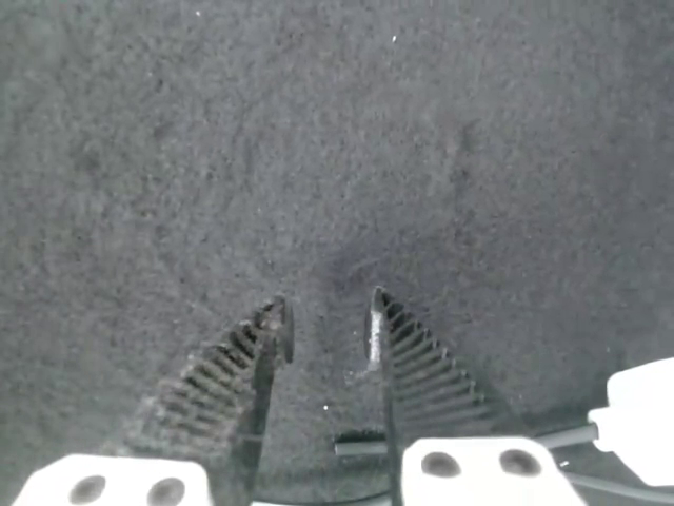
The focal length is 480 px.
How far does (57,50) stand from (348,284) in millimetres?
100

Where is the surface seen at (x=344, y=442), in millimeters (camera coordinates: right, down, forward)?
(4, 59, 145)

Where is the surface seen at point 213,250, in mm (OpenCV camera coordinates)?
(-33, 1, 135)

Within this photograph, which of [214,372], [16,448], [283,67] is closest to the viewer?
[214,372]

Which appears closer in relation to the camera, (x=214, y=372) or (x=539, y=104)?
(x=214, y=372)

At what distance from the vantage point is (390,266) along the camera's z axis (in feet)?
0.443

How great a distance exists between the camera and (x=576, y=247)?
0.437 feet

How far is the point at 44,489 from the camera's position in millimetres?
66

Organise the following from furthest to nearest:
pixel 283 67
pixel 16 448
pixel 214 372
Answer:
pixel 16 448 > pixel 283 67 > pixel 214 372

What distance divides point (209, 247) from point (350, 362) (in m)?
0.053

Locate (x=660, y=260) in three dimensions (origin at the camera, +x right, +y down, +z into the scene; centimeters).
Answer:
(9.2, 0.4, 13.4)

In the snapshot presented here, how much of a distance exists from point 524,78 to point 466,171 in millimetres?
28

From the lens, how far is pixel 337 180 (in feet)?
0.430

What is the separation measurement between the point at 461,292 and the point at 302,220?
0.162 feet

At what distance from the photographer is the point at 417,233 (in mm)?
133

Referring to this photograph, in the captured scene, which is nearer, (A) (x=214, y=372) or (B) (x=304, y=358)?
(A) (x=214, y=372)

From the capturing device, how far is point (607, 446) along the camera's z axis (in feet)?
0.467

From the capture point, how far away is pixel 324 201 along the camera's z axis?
13.2 cm

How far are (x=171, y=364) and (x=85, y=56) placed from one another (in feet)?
0.288

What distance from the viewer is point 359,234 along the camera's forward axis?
0.134m

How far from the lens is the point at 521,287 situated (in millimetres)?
135

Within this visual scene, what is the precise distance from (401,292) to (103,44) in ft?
0.341
